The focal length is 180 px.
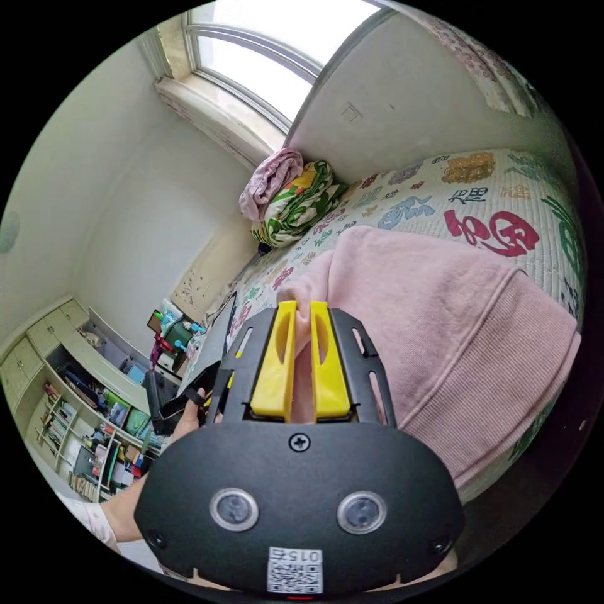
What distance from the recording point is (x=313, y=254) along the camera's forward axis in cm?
110.0

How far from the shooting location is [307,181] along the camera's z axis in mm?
1545
